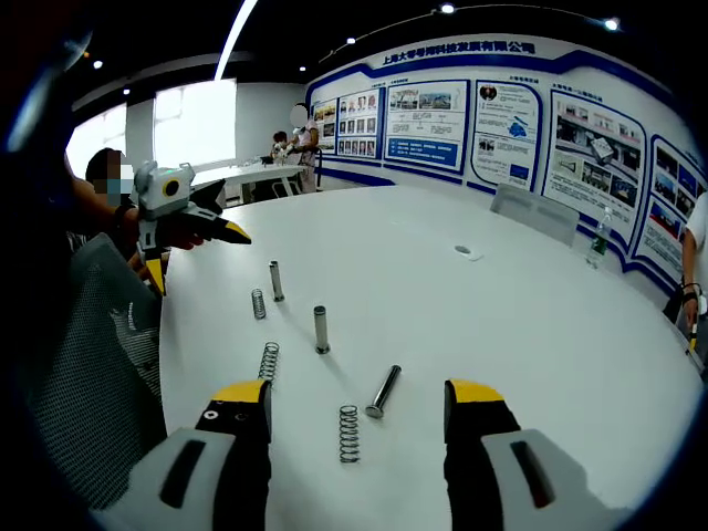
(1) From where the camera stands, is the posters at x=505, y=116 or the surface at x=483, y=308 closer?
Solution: the surface at x=483, y=308
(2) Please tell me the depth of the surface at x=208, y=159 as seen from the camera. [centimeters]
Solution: 321.4 centimeters
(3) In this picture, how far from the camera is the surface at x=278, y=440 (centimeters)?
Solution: 15.2 centimeters
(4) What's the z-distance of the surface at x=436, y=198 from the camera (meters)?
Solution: 1.008 meters
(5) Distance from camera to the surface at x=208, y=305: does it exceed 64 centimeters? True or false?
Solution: false
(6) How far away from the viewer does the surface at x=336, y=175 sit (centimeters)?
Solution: 368.9 centimeters
